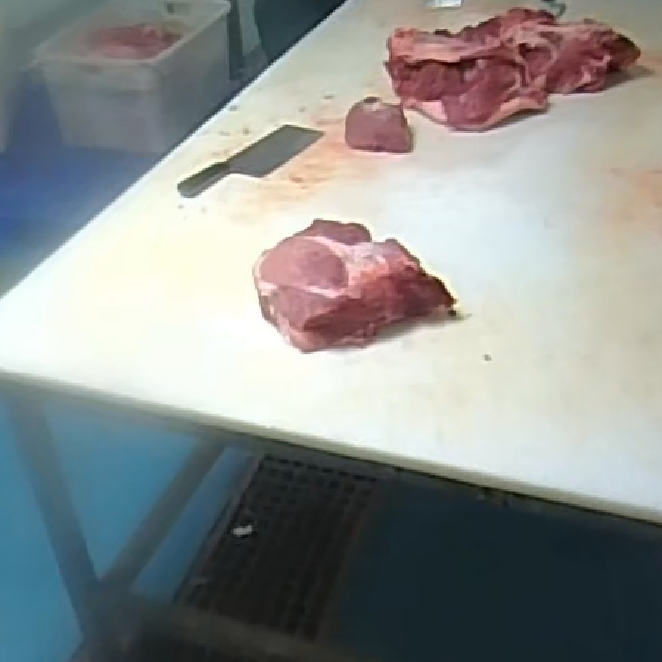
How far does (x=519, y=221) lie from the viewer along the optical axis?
1405 mm

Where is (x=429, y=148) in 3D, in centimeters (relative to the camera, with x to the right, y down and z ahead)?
(17.5, -32.5, 162.3)

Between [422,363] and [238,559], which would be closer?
[422,363]

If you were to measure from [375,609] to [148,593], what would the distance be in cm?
41.4

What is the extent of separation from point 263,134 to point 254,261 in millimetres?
449

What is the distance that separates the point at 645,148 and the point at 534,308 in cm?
50.0

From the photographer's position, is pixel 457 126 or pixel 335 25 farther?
pixel 335 25

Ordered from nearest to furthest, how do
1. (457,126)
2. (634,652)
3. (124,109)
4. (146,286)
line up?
(146,286) → (634,652) → (457,126) → (124,109)

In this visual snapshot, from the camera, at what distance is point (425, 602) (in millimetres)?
1701

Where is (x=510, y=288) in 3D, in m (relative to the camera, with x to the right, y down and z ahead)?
(0.250, -0.060, 1.277)

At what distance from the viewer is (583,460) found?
106.5 centimetres

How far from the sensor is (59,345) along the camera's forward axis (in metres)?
1.260

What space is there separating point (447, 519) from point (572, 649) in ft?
0.993

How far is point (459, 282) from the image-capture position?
4.252 ft

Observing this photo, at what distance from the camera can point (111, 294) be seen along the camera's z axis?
131.7cm

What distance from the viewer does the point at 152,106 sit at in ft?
9.139

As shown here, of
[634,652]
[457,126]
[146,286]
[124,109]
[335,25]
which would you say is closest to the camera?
[146,286]

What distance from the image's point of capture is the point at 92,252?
4.540 feet

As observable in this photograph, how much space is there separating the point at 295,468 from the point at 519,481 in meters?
0.811

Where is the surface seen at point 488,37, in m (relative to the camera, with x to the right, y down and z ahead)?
(0.289, -0.537, 1.661)

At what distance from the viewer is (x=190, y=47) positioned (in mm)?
2795

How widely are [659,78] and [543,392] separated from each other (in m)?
0.910

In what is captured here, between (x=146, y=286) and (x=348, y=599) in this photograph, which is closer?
(x=146, y=286)
